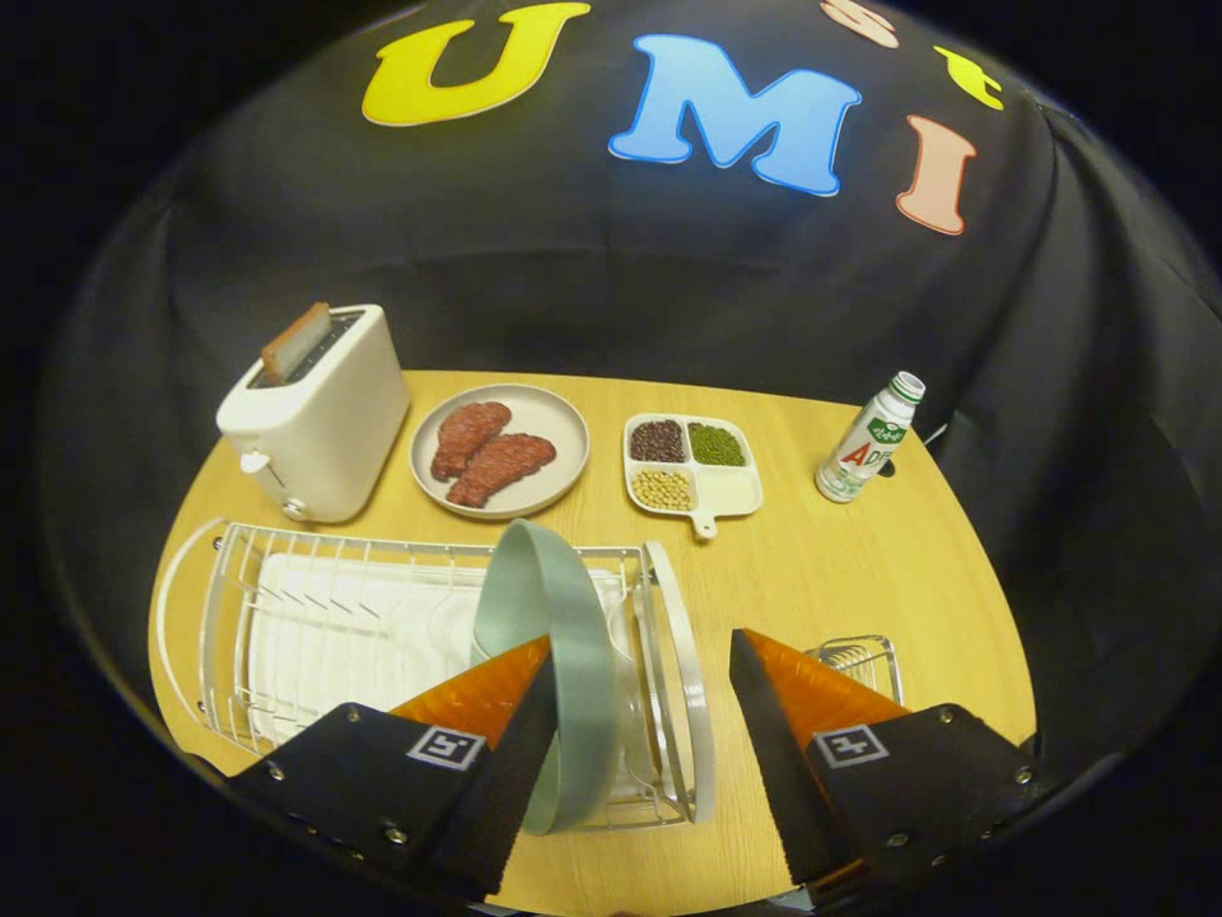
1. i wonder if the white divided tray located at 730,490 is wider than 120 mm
yes
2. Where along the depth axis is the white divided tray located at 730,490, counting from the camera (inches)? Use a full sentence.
In camera coordinates, the white divided tray located at 730,490 has a depth of 17.7 in.
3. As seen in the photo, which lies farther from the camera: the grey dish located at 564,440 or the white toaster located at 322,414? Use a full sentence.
Of the pair the grey dish located at 564,440 and the white toaster located at 322,414, the one farther out is the grey dish.
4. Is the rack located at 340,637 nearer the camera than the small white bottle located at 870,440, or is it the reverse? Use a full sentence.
Between the rack located at 340,637 and the small white bottle located at 870,440, the one that comes first in depth is the rack.
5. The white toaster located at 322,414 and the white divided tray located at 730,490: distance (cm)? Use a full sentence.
From the white toaster located at 322,414 to the white divided tray located at 730,490 it is 41.8 cm.
